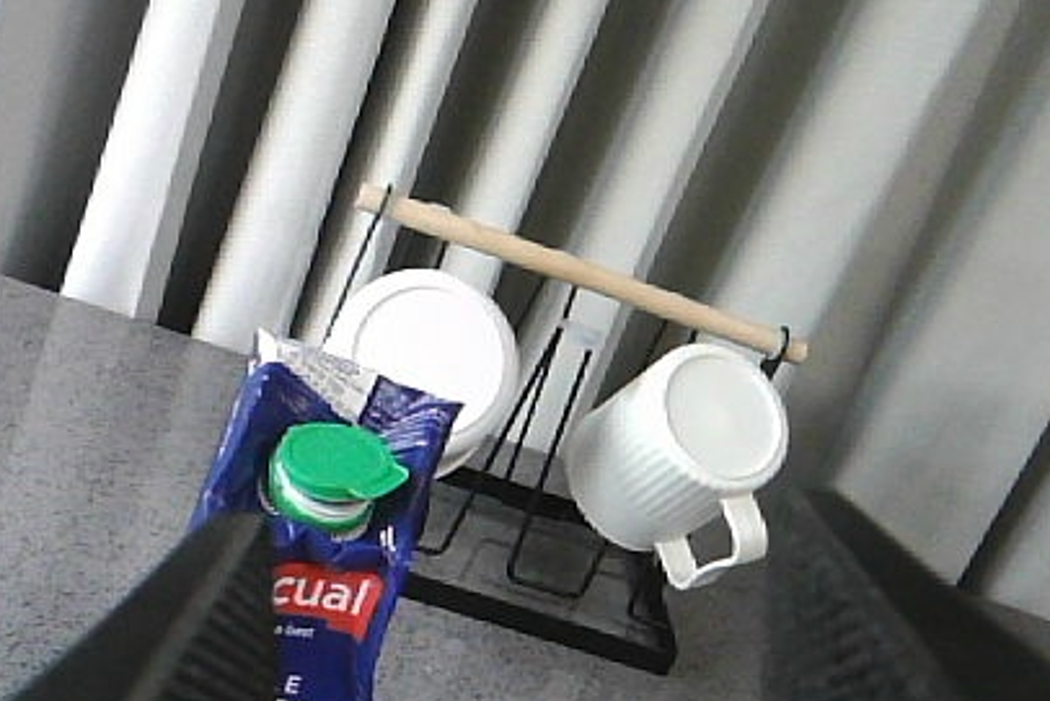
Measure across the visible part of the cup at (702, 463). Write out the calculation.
Real span ~ 11.5 cm
Opposite edges: (607, 537), (780, 404)
Span in pixels = sqrt((780 - 607)**2 + (537 - 404)**2) = 218 px
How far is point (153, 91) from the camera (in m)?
0.747
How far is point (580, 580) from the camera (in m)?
0.699
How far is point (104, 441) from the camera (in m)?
0.656
